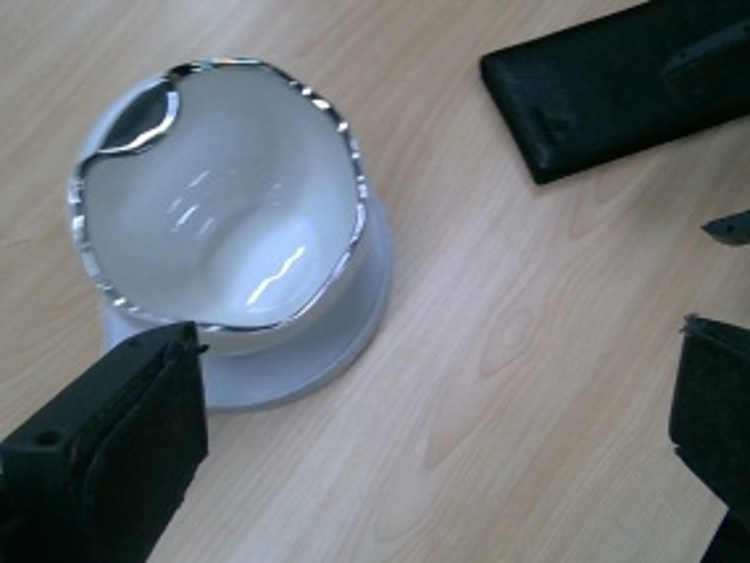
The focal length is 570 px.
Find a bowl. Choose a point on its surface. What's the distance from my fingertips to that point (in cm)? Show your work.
Where the fingertips would meet: at (427, 353), depth: about 11.4 cm
Bowl: at (217, 211), depth: about 32.1 cm
Ahead = object depth - fingertip depth = 32.1 - 11.4 = 20.7 cm
Right of the fingertips: about -10.1 cm
Down from the fingertips: about -6.6 cm
Total distance = sqrt(ahead^2 + right^2 + down^2) = sqrt(20.7^2 + (-10.1)^2 + (-6.6)^2) = 24.0 cm
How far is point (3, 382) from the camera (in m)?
0.326
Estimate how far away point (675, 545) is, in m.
0.268
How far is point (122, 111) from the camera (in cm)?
23.5
